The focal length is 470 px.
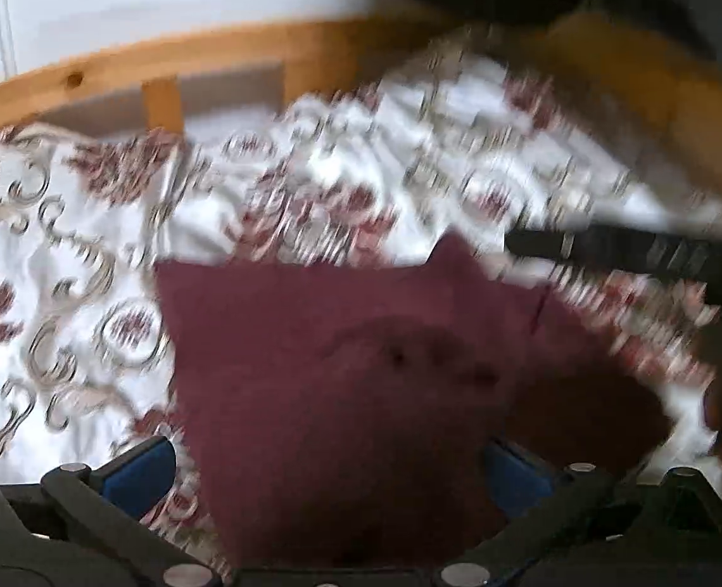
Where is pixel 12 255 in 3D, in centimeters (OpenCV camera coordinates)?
(-33.0, -4.3, 36.3)

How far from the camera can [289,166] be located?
0.484 meters

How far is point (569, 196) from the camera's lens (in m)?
0.427

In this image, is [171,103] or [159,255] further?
[171,103]

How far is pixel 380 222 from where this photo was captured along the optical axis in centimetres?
42.9

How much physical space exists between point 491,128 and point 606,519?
0.467 meters

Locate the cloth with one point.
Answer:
(323, 371)

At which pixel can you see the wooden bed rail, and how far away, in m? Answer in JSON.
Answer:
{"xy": [101, 73], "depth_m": 0.469}

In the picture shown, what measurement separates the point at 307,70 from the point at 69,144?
32.3cm

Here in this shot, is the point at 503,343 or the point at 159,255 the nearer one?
the point at 503,343

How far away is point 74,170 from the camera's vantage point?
0.457 metres

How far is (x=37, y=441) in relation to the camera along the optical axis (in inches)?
9.73

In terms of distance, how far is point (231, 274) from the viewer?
0.362 m

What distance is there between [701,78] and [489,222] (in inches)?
13.42

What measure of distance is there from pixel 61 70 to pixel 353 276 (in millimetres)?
442

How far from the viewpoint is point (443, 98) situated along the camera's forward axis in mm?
519

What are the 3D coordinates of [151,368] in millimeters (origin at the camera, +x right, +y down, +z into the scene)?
(-147, 51, 308)

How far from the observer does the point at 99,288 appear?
359mm

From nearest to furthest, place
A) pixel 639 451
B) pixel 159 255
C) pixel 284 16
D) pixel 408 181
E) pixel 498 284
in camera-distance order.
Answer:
pixel 639 451, pixel 498 284, pixel 159 255, pixel 408 181, pixel 284 16
